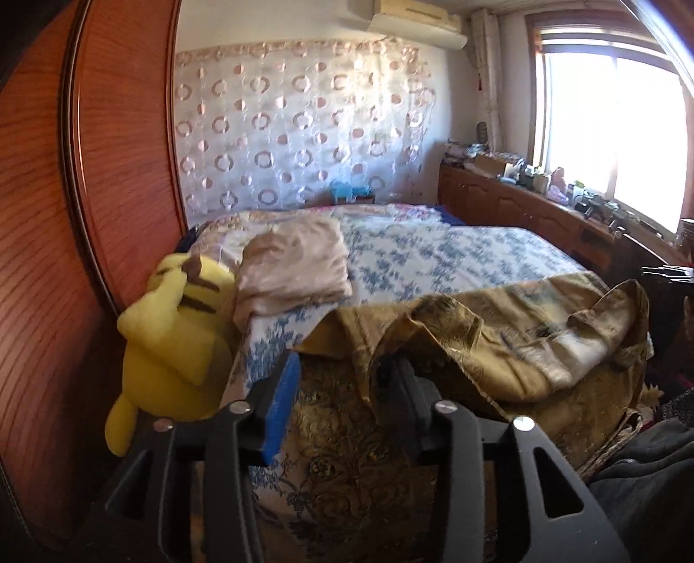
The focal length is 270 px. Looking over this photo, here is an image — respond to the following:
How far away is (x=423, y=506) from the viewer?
130 mm

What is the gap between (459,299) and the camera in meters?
0.31

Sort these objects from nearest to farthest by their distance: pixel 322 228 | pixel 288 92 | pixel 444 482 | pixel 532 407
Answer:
pixel 444 482 < pixel 532 407 < pixel 322 228 < pixel 288 92

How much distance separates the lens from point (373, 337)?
0.24 meters

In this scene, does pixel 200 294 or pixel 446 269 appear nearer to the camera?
pixel 446 269

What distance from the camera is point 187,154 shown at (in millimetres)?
1638

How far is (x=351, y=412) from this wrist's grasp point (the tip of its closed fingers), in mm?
97

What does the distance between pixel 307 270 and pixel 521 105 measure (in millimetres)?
2371

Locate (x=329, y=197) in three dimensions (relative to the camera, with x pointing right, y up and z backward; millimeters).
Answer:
(-129, 759, -2152)

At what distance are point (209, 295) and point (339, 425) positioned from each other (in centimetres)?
42.5

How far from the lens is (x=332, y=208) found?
4.992 feet

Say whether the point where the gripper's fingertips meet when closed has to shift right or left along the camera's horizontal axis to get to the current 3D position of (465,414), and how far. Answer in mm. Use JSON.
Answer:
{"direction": "right", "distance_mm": 36}

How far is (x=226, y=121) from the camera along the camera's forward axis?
1597 mm

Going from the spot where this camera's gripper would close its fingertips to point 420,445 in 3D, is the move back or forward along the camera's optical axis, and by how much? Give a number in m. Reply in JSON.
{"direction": "back", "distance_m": 0.071}

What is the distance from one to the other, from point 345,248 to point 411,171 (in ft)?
6.88

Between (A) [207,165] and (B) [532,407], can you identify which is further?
(A) [207,165]

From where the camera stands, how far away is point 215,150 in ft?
5.57

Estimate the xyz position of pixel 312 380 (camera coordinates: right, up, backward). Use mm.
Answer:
(-29, -83, -230)

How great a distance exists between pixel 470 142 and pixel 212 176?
7.800ft

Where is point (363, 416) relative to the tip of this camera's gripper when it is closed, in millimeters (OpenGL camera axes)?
(15, -69, -67)

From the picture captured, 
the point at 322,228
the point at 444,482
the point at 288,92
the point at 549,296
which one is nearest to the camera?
the point at 444,482

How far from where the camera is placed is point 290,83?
61.62 inches

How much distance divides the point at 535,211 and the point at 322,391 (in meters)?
1.73

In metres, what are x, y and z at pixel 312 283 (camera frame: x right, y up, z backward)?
(-0.040, 0.006, -0.331)

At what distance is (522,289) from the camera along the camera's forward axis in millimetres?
331

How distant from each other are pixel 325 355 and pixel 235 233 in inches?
44.46

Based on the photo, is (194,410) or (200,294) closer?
(194,410)
